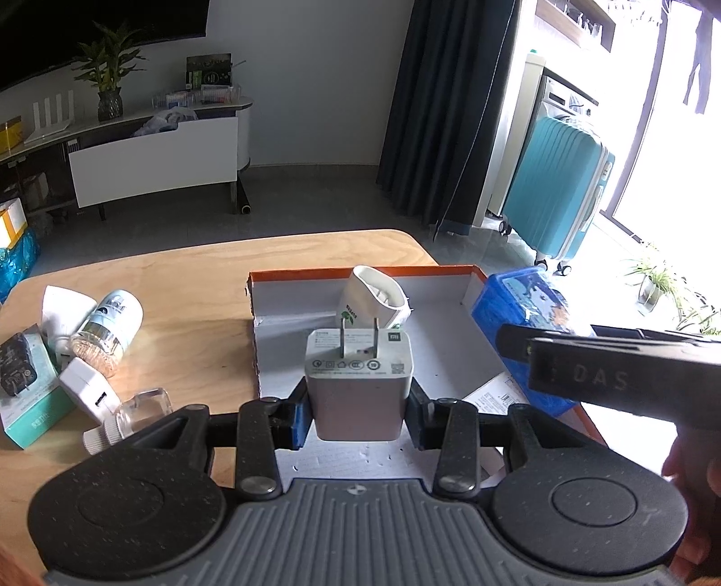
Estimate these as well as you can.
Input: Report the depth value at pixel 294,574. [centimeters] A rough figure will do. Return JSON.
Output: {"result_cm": 4}
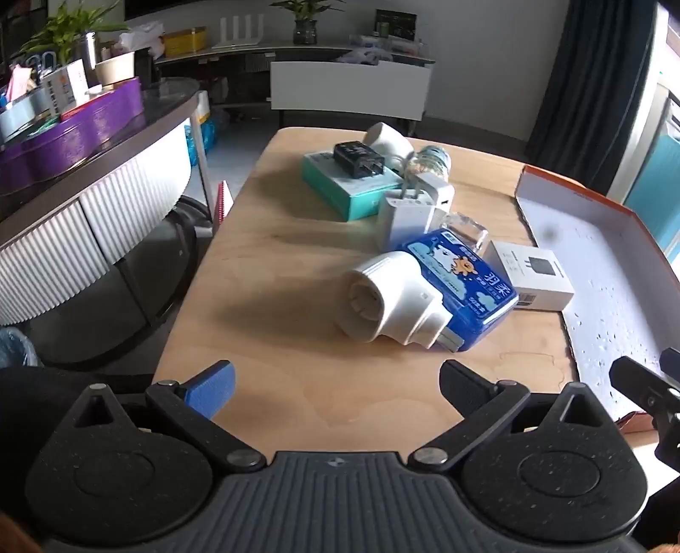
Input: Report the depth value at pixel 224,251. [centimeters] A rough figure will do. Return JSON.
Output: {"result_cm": 25}
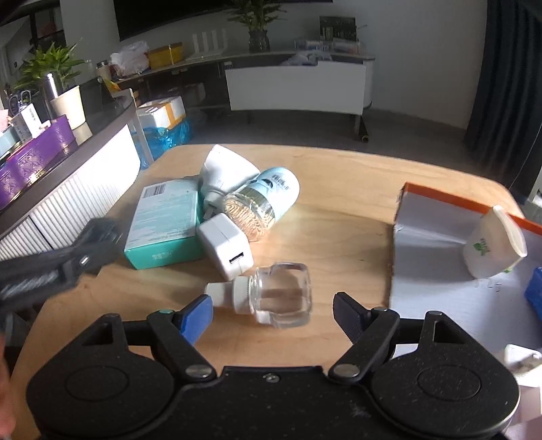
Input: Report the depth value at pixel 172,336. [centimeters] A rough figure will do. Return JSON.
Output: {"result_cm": 7}
